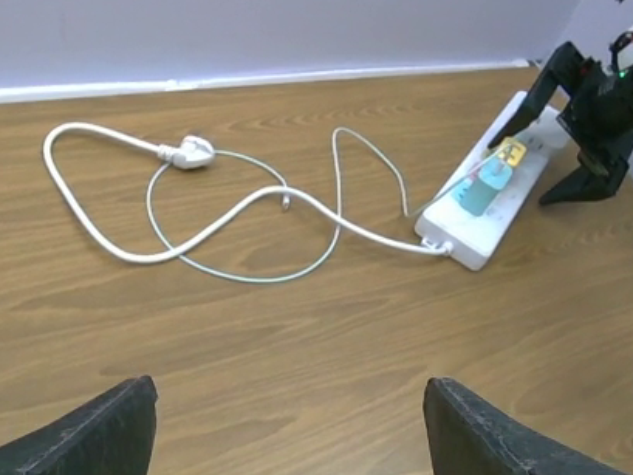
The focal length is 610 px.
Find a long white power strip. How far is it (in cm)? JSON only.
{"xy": [475, 206], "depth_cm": 60.6}
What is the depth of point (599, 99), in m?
0.569
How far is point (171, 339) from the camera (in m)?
0.481
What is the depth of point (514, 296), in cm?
60.7
